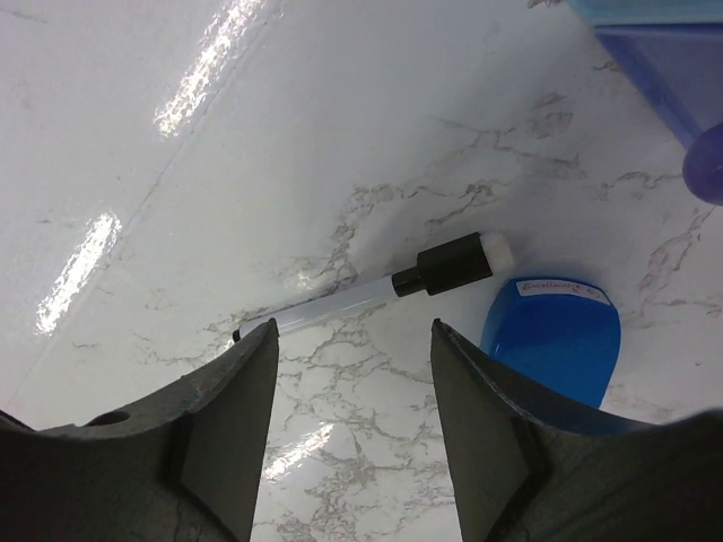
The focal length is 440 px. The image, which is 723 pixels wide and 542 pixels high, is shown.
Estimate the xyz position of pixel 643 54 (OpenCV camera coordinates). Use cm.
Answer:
(7.2, -5.5, 11.1)

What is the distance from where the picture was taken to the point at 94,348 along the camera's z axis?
0.661 feet

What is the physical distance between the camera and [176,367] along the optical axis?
7.91 inches

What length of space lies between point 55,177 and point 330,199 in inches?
4.09

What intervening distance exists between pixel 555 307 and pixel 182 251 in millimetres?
137

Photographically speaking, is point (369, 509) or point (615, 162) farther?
point (369, 509)

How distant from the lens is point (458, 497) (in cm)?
11.3

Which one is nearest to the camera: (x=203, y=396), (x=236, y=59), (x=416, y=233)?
(x=203, y=396)

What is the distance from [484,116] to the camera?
13.5cm

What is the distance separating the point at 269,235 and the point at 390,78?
0.226ft

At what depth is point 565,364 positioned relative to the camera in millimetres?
149

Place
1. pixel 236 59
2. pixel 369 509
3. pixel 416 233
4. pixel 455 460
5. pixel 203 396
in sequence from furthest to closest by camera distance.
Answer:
pixel 369 509
pixel 416 233
pixel 236 59
pixel 455 460
pixel 203 396

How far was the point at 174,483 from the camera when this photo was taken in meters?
0.065

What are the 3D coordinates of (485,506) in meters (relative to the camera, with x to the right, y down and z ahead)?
(0.025, 0.047, 0.088)

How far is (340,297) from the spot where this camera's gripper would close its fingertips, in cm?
2.6

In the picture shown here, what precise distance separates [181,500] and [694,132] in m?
0.154

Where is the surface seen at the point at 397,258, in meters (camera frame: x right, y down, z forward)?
(0.014, -0.005, 0.161)

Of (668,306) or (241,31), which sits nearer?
(241,31)

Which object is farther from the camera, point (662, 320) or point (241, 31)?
point (662, 320)

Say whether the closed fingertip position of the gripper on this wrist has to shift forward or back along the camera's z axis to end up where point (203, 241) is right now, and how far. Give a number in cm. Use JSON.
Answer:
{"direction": "forward", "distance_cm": 1.9}

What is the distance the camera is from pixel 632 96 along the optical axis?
12.7 cm

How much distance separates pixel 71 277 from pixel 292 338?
0.096 metres

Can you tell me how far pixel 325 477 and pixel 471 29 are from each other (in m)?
0.207

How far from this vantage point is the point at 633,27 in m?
0.097

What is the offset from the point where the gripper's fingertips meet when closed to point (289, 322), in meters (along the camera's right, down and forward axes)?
(-0.026, 0.000, 0.030)

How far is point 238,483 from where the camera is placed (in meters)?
0.099

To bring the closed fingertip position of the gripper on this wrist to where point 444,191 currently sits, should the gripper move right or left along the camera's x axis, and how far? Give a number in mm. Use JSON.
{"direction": "right", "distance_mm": 30}
